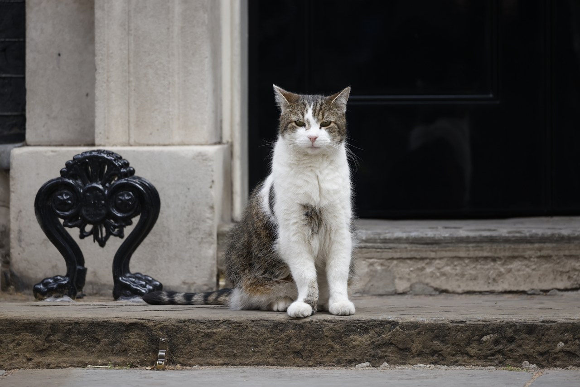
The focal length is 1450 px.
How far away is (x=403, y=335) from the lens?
6.05 metres

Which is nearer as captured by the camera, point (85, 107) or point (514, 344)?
point (514, 344)

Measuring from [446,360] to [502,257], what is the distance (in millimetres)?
2763

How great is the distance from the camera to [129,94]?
8.94 m

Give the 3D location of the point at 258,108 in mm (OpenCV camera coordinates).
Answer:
(-211, -575, 9828)

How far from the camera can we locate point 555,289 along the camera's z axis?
28.8 feet

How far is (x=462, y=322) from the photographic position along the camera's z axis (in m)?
6.03

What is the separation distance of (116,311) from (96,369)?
0.58 meters

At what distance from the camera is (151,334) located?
20.2 feet

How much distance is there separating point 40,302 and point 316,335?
73.7 inches

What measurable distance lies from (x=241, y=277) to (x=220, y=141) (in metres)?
2.76

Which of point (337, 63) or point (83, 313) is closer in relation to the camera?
point (83, 313)

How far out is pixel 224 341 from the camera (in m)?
6.16

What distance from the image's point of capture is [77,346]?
20.3 feet

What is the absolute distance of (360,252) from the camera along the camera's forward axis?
881 centimetres

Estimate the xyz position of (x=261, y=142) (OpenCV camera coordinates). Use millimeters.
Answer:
(-197, -347, 9898)

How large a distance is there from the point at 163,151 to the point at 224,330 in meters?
2.79

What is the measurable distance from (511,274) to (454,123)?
139 cm

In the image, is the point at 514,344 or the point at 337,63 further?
the point at 337,63

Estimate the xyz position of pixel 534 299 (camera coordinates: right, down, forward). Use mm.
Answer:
(1369, 593, 8102)

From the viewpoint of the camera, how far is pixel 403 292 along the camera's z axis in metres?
8.83
